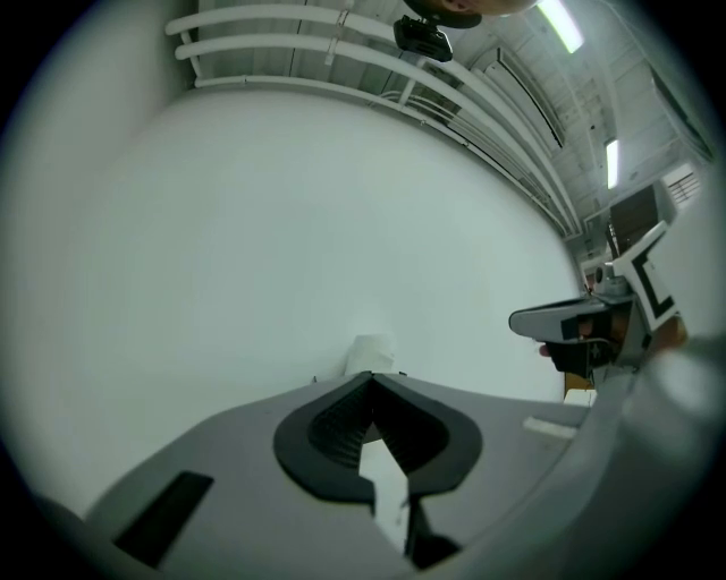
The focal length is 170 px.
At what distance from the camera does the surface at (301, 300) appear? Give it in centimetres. 37.3
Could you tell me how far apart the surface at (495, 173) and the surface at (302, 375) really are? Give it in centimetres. 213.5
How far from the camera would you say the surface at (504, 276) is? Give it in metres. 0.723
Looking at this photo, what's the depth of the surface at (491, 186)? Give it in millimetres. 1062
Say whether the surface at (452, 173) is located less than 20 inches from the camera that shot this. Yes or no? no
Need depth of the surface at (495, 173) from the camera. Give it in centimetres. 123.9
